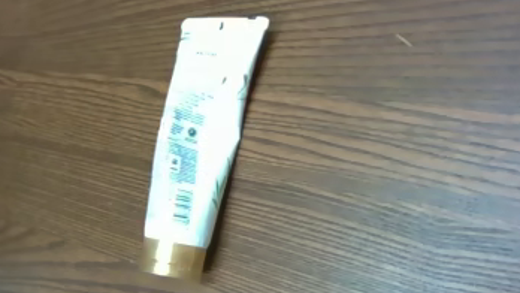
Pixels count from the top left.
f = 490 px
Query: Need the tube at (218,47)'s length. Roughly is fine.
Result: 21 cm.
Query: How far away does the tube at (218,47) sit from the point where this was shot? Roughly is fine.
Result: 38 cm.
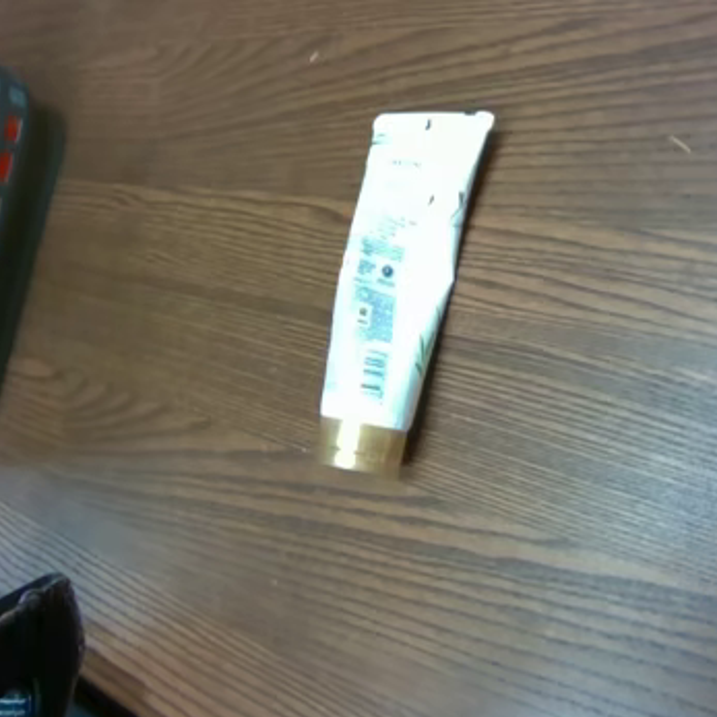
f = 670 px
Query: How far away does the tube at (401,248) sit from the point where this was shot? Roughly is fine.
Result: 37 cm.
